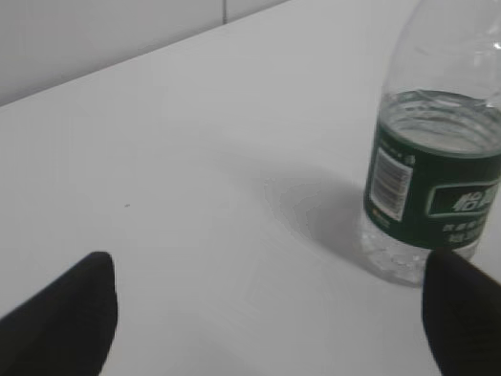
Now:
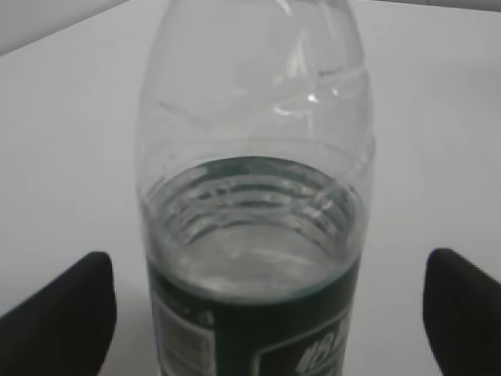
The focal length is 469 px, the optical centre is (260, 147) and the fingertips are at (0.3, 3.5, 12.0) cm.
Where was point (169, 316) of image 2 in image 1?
[386, 159]
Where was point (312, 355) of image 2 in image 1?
[465, 201]
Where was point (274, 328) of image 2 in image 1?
[447, 174]
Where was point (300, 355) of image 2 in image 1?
[458, 198]
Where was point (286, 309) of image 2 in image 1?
[459, 163]
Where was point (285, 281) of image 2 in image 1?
[460, 148]
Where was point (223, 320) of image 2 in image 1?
[420, 162]
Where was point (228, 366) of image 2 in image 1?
[415, 191]
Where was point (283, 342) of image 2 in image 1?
[451, 184]
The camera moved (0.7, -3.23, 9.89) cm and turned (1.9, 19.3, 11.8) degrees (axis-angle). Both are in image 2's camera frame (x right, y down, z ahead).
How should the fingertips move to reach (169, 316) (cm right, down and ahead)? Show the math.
Same point in image 1: (386, 159)
Lens distortion: small
Without the rotation = (386, 159) rotated by (-1.9, -19.3, -11.8) degrees = (228, 165)
Disparity in y = 165 - 316 = -151 px
Pixels from centre = 165 - 147 = 18 px
Depth = (focal length * move down - pixels from centre * move ahead) / disparity = (469 * (-3.23) - 18 * 9.89) / (-151) = (-1514.87 - 178.02) / (-151) = -1692.89 / (-151) = 11.2 cm
Right of the camera = (x - centre x) * depth / focal length = (169 - 260) * 11.2 / 469 = -2.2 cm
Down from the camera = (y - centre y) * depth / focal length = (316 - 147) * 11.2 / 469 = 4.0 cm
Offset = (right, down, depth) - fingertips = (-2.2, 4.0, 11.2) - (0.3, 3.5, 12.0) = (-2.5, 0.5, -0.8) cm
Would closing now pinch that exact spot? maybe
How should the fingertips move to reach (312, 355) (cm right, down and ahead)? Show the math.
Same point in image 1: (465, 201)
Lens distortion: small
Without the rotation = (465, 201) rotated by (-1.9, -19.3, -11.8) degrees = (304, 187)
Disparity in y = 187 - 355 = -168 px
Pixels from centre = 187 - 147 = 40 px
Depth = (focal length * move down - pixels from centre * move ahead) / disparity = (469 * (-3.23) - 40 * 9.89) / (-168) = (-1514.87 - 395.6) / (-168) = -1910.47 / (-168) = 11.4 cm
Right of the camera = (x - centre x) * depth / focal length = (312 - 260) * 11.4 / 469 = 1.3 cm
Down from the camera = (y - centre y) * depth / focal length = (355 - 147) * 11.4 / 469 = 5.1 cm
Offset = (right, down, depth) - fingertips = (1.3, 5.1, 11.4) - (0.3, 3.5, 12.0) = (1.0, 1.6, -0.6) cm
Would closing now pinch that exact spot? maybe
